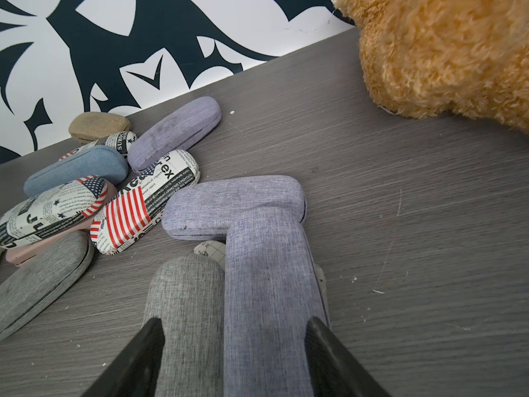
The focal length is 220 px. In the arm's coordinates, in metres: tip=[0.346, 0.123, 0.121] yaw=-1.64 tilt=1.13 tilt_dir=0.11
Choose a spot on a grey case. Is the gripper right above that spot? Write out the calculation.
Grey case: pixel (185, 302)
Spot straight below the gripper: (263, 338)
Gap right in the picture ≈ -0.052 m
Gap up in the picture ≈ 0.020 m
Picture right, in the arm's axes = (cos(yaw), sin(yaw)) = (cos(-1.64), sin(-1.64)) = (-0.069, -0.998)
Picture up, in the arm's axes = (-sin(yaw), cos(yaw)) = (0.998, -0.069)
Move = gap right * picture right + gap up * picture up = -0.052 * (-0.069, -0.998) + 0.020 * (0.998, -0.069) = (0.024, 0.051) m
New position = tip + move = (0.346, 0.123) + (0.024, 0.051) = (0.370, 0.174) m
Length of the move = sqrt(0.024^2 + 0.051^2) = 0.056 m
Lined up (within 0.02 m)? 0.056 >= 0.02, so no
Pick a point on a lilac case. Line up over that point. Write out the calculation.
Lilac case: pixel (267, 274)
Spot straight below the gripper: (263, 338)
Gap right in the picture ≈ 0.005 m
Gap up in the picture ≈ 0.033 m
Picture right, in the arm's axes = (cos(yaw), sin(yaw)) = (cos(-1.64), sin(-1.64)) = (-0.069, -0.998)
Picture up, in the arm's axes = (-sin(yaw), cos(yaw)) = (0.998, -0.069)
Move = gap right * picture right + gap up * picture up = 0.005 * (-0.069, -0.998) + 0.033 * (0.998, -0.069) = (0.033, -0.007) m
New position = tip + move = (0.346, 0.123) + (0.033, -0.007) = (0.379, 0.116) m
Length of the move = sqrt(0.033^2 + (-0.007)^2) = 0.034 m
Already lined up (within 0.02 m)? 0.034 >= 0.02, so no
